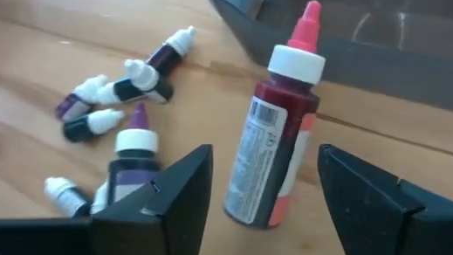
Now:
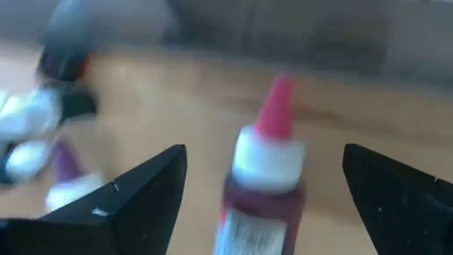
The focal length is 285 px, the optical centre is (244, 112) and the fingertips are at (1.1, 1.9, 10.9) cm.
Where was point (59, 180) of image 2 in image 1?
[130, 128]
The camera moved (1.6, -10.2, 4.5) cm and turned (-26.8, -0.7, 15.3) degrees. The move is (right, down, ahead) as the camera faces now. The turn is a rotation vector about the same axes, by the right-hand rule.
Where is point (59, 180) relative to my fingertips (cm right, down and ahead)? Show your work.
Match in image 1: (130, 128)
Lens distortion: small
With the camera's turn undone = (130, 128) rotated by (26.8, 0.7, -15.3) degrees = (117, 22)
Disparity in y = 22 - 180 = -158 px
Pixels from centre = 22 - 112 = -90 px
Depth = (focal length × move down - pixels from centre × move ahead) / disparity = (285 × (-10.2) - (-90) × 4.5) / (-158) = (-2907 - (-405)) / (-158) = -2502 / (-158) = 15.8 cm
Right of the camera = (x - centre x) × depth / focal length = (59 - 244) × 15.8 / 285 = -10.3 cm
Down from the camera = (y - centre y) × depth / focal length = (180 - 112) × 15.8 / 285 = 3.8 cm
From the fingertips = (right, down, depth) - fingertips = (-10.3, 3.8, 15.8) - (1.1, 1.9, 10.9) = (-11.4, 1.9, 4.9) cm
Would closing now pinch that exact spot? no
